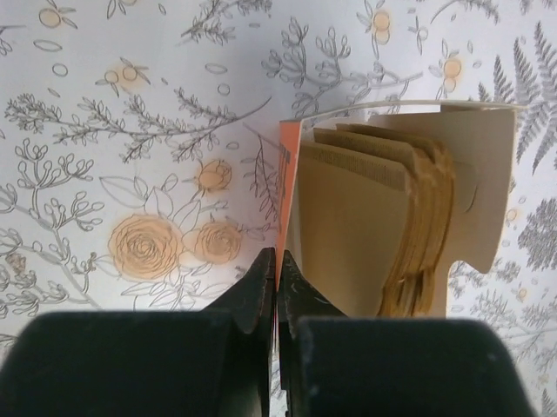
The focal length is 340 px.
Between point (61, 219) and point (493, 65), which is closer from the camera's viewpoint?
point (61, 219)

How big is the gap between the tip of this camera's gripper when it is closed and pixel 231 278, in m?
0.070

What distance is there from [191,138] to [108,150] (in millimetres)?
43

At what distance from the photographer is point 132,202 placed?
18.5 centimetres

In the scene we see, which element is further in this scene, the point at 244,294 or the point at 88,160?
the point at 88,160

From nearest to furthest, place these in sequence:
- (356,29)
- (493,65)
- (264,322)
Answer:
(264,322)
(356,29)
(493,65)

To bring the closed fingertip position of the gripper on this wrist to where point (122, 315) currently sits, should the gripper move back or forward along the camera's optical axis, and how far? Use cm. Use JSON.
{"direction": "back", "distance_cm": 11.6}

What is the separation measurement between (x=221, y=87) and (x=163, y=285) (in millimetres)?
118

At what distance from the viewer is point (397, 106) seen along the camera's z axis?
0.212 m

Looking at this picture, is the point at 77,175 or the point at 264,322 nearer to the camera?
the point at 264,322

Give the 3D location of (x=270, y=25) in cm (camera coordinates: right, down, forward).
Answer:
(-0.5, -10.1, 18.3)

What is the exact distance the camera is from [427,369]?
0.030 m

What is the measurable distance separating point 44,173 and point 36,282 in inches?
2.37

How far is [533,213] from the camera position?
261 millimetres

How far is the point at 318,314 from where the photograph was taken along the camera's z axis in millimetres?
80

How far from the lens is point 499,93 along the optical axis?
0.754ft

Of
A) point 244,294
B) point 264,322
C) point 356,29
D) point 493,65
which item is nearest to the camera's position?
point 264,322

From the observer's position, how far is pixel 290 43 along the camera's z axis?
188mm

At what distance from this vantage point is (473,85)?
22.3 centimetres

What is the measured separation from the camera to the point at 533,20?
22.4 cm

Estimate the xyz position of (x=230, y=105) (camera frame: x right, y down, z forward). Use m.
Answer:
(-0.027, -0.059, 0.187)

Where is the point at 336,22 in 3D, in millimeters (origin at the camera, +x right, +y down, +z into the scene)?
(32, -108, 192)

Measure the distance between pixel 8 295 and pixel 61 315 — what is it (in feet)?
0.637

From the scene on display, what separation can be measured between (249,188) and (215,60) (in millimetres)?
72

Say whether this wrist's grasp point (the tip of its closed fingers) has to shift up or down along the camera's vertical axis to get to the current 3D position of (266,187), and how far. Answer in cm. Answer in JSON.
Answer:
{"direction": "up", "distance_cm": 3.4}

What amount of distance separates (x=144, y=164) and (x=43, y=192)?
52 millimetres

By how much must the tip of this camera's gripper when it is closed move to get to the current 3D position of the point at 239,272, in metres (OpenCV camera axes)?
(-0.023, 0.018, 0.061)
